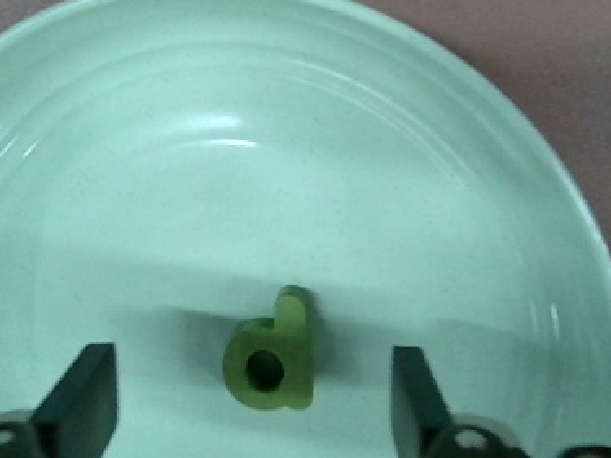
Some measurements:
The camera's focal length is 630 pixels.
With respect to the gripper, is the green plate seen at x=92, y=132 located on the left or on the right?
left
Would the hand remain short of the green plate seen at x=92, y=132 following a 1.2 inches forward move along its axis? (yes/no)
no
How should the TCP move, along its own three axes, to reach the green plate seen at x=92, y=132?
left by 1.7 inches, up by 2.7 inches, forward by 0.5 inches
